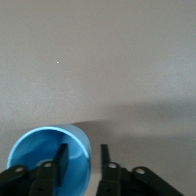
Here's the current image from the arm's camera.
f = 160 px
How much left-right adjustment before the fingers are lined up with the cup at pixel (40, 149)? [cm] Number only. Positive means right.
-5.5
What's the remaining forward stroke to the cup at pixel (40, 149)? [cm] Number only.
2.7
